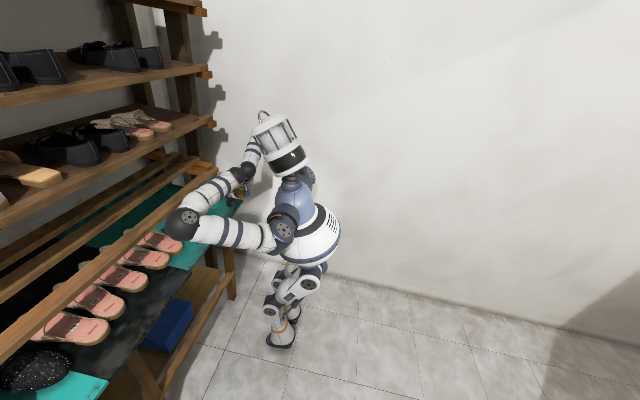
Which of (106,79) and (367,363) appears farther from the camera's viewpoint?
(367,363)

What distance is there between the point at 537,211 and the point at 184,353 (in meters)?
2.040

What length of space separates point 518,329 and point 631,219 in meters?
1.054

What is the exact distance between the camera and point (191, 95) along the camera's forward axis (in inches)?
43.57

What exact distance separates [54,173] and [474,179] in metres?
1.726

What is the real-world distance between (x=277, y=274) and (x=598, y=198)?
1.832 meters

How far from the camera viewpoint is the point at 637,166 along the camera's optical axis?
3.966 ft

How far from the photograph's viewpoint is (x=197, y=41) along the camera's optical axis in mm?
1218

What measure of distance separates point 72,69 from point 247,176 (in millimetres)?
575

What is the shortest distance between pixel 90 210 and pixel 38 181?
1.068 ft

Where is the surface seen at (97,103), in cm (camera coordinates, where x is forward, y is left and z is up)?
(101.9, 93.4, 40.5)

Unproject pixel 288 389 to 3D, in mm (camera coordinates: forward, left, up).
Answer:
(1342, 174, -1049)

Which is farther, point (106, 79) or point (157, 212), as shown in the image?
point (157, 212)

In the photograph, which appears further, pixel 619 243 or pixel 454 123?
pixel 619 243

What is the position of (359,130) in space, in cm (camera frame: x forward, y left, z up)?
(133.1, -21.7, 38.1)

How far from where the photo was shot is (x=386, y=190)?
1506 mm

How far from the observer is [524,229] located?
150.0cm

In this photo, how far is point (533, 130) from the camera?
3.922ft

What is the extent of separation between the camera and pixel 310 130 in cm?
137.5

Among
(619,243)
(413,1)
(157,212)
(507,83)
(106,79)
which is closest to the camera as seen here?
(106,79)

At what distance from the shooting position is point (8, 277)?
2.037 feet

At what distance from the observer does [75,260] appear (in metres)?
0.861

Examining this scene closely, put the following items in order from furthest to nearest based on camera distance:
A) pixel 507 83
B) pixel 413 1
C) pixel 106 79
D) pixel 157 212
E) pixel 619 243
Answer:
1. pixel 619 243
2. pixel 507 83
3. pixel 413 1
4. pixel 157 212
5. pixel 106 79
